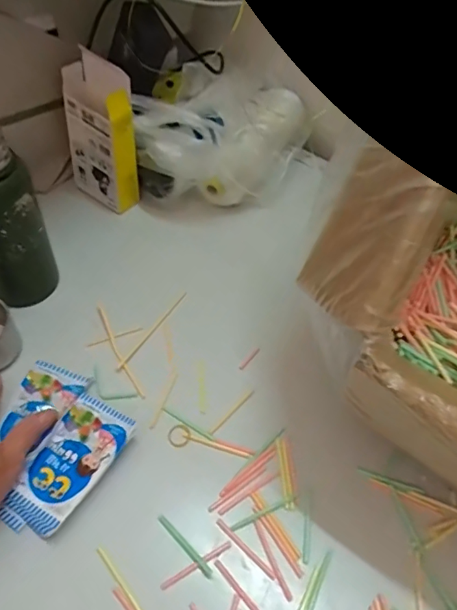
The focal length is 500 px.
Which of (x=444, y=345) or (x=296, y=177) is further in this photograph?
(x=296, y=177)

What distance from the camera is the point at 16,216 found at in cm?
45.2

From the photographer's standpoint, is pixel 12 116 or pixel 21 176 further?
pixel 12 116

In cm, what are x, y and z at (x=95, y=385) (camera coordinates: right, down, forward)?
(-12.8, 7.7, 47.6)

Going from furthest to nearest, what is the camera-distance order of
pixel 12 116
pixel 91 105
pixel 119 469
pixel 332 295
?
pixel 91 105 → pixel 12 116 → pixel 119 469 → pixel 332 295

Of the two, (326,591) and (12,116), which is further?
(12,116)

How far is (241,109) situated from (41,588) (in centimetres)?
54.5

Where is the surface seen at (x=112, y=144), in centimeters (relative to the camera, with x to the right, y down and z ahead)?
(-12.8, -17.8, 54.7)

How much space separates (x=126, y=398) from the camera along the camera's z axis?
469mm

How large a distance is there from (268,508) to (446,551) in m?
0.145

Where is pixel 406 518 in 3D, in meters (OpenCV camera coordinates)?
(0.149, 0.178, 0.417)

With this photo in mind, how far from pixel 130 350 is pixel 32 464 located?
139 mm

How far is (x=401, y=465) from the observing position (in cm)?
45.3

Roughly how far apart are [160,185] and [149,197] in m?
0.031

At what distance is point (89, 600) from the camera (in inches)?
16.07

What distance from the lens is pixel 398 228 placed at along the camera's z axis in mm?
298

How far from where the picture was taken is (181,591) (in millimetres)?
381

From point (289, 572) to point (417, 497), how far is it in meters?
0.128

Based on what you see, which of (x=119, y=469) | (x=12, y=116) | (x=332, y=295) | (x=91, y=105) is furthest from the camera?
(x=91, y=105)

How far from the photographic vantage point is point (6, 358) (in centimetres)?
48.0

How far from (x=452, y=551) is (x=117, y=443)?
0.287m

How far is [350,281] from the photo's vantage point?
31.9 cm

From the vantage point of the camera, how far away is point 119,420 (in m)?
0.440
